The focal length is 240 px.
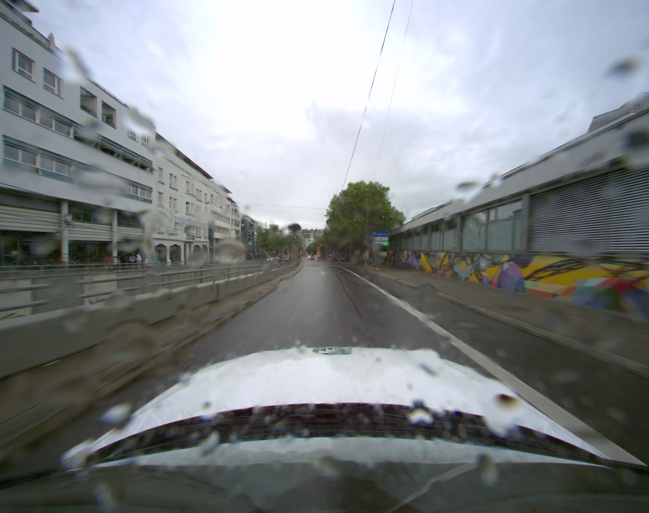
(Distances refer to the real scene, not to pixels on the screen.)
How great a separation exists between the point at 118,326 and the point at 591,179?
501 inches

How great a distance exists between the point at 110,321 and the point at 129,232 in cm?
3217

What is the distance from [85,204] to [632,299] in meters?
35.9

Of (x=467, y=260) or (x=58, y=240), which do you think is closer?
(x=467, y=260)

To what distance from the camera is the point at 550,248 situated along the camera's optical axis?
8.97 meters

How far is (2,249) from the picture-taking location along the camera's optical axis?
1816 cm

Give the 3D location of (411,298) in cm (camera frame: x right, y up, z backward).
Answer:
(292, -155, -866)

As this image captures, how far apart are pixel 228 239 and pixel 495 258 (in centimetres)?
6539

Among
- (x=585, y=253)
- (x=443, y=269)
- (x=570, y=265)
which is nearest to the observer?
(x=585, y=253)

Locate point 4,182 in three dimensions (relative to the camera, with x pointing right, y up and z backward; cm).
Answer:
(-2225, 489, -1665)

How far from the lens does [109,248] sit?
3085 centimetres

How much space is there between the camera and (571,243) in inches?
320

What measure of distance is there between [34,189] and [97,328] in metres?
24.5

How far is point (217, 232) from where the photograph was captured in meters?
57.4

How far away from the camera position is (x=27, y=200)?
61.9ft

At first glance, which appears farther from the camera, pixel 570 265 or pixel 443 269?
pixel 443 269

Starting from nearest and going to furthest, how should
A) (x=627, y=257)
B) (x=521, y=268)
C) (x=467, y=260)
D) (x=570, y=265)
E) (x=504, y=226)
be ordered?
1. (x=627, y=257)
2. (x=570, y=265)
3. (x=521, y=268)
4. (x=504, y=226)
5. (x=467, y=260)

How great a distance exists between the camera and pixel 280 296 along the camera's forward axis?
9589 millimetres

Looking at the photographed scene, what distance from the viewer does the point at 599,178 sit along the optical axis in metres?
7.27

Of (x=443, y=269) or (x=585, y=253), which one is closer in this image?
(x=585, y=253)

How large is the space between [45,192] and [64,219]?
278 cm

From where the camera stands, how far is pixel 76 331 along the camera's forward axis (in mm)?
3466

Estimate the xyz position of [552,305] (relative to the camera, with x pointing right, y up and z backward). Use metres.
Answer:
(6.37, -1.43, -6.91)
